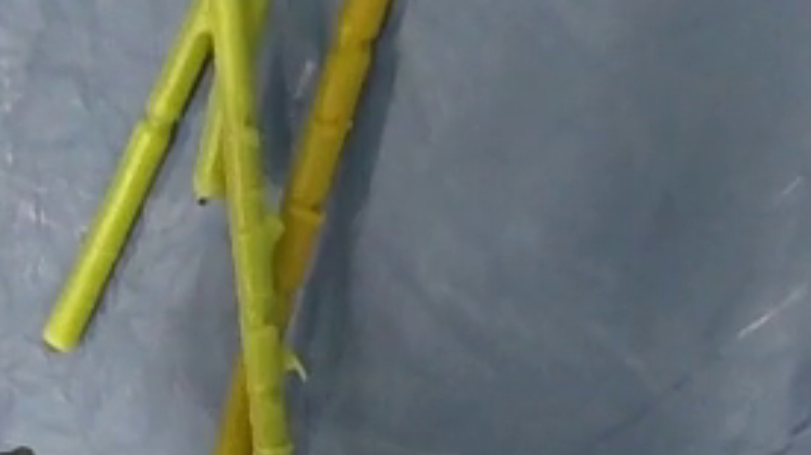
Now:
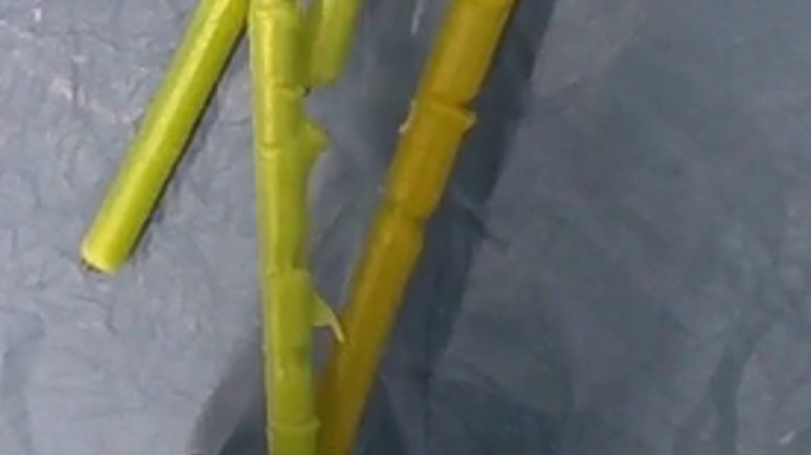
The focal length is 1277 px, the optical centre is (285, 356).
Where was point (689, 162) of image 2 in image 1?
[485, 246]
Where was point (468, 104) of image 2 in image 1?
[316, 207]
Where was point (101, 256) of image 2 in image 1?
[59, 339]
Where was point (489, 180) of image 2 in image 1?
[344, 266]
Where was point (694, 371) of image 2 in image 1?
[504, 404]
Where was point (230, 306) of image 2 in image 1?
[157, 375]
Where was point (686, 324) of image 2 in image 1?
[494, 368]
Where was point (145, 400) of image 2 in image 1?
out of view
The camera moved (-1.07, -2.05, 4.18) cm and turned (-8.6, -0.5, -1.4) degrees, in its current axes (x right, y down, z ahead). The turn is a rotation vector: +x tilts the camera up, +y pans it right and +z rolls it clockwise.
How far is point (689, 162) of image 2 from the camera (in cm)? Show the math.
Match in image 1: (485, 246)
Lens distortion: small
Without the rotation = (485, 246) rotated by (8.6, 0.5, 1.4) degrees = (507, 54)
Shift in x = 507 - 689 = -182 px
Pixels from centre = 507 - 285 = 222 px
Depth = (focal length * move right - pixels from centre * move ahead) / shift = (1277 * (-1.07) - 222 * 4.18) / (-182) = (-1366.39 - 927.96) / (-182) = -2294.35 / (-182) = 12.6 cm
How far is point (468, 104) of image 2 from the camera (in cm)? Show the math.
Match in image 1: (316, 207)
Lens distortion: small
Without the rotation = (316, 207) rotated by (8.6, 0.5, 1.4) degrees = (334, 9)
Shift in x = 334 - 468 = -134 px
Pixels from centre = 334 - 285 = 49 px
Depth = (focal length * move right - pixels from centre * move ahead) / shift = (1277 * (-1.07) - 49 * 4.18) / (-134) = (-1366.39 - 204.82) / (-134) = -1571.21 / (-134) = 11.7 cm
